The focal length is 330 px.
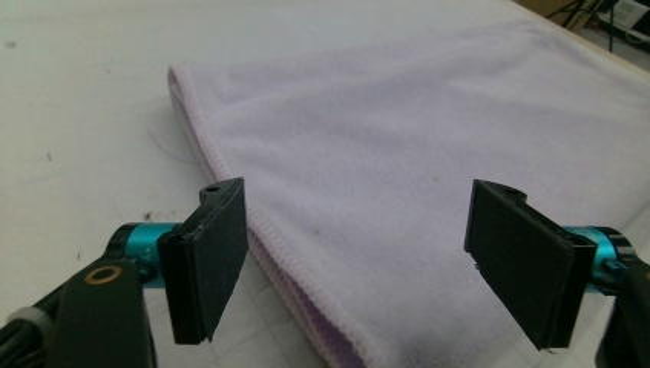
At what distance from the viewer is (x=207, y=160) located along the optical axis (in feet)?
0.506

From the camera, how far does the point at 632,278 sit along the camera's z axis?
0.207 feet

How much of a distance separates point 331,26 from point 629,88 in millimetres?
294

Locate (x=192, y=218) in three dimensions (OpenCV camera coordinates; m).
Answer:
(-0.029, 0.008, 0.073)

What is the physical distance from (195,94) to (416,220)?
0.130 metres

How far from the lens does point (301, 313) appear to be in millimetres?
120

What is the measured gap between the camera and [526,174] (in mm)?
206

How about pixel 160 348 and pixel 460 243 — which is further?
pixel 460 243

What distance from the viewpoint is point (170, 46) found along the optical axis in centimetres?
22.5

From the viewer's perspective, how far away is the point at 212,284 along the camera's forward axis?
71 mm

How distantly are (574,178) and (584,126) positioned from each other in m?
0.075

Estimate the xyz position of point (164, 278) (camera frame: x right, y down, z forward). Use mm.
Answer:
(-31, 18, 65)

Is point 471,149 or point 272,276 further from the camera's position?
point 471,149

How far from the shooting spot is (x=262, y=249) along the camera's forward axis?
110 mm

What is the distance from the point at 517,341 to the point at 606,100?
0.272 meters

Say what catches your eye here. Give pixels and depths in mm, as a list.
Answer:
- towel (399,177): 180 mm

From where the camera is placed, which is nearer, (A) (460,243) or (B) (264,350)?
(B) (264,350)

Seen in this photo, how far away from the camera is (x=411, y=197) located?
0.567 ft
